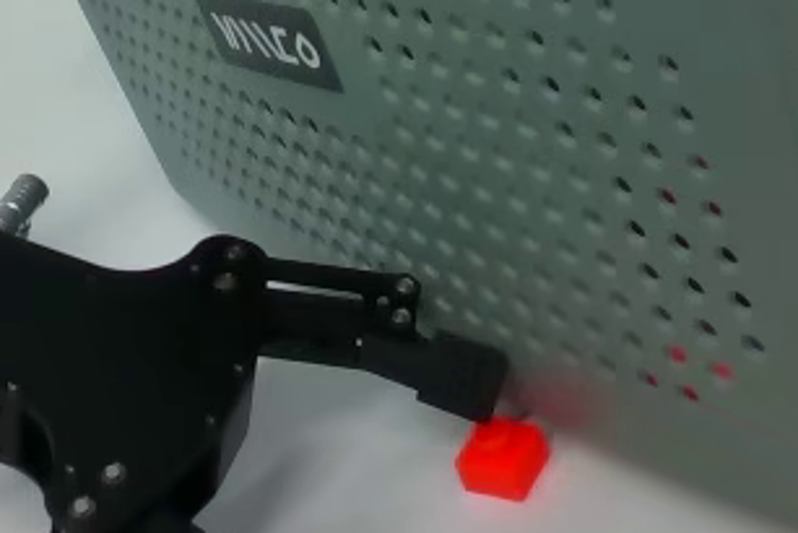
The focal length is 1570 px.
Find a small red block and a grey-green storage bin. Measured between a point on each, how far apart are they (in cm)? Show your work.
Small red block: pixel (500, 461), depth ≈ 36.9 cm
Grey-green storage bin: pixel (703, 50), depth ≈ 25.6 cm
Gap across the image ≈ 9.8 cm
Depth gap = 36.9 − 25.6 = 11.3 cm
Straight-line distance = √(gap across the image² + depth gap²) = √(9.8² + 11.3²) = 15.0 cm
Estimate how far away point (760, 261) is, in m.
0.277
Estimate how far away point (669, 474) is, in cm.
34.5
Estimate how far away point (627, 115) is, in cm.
28.0
